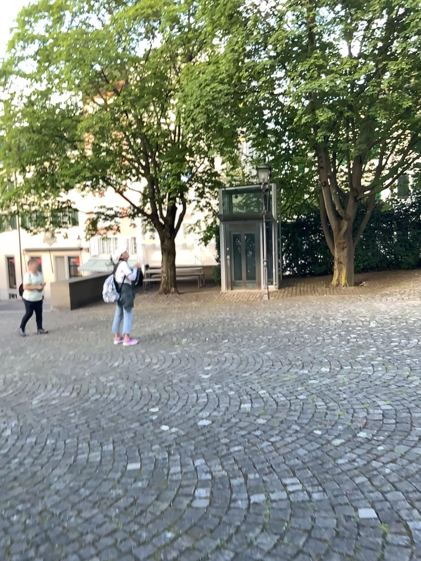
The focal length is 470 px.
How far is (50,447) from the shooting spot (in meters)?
3.49

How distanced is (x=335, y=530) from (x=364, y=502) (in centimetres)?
28

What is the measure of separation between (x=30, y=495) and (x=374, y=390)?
2.73 metres

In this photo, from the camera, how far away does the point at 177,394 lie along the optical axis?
4438mm

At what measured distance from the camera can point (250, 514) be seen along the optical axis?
2.32 meters

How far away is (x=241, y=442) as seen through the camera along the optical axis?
3.17 metres

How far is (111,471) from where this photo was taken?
296cm

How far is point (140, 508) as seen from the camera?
2.48 m

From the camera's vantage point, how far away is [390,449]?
284cm

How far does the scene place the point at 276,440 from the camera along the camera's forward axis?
314 cm

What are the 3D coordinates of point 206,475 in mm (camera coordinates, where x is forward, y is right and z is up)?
(2762, -20, -1184)

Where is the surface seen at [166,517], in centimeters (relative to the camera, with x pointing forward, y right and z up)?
(237, -22, -123)

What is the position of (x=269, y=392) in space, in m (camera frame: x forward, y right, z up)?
(4.20, 0.54, -1.05)

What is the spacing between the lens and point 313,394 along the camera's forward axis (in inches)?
157
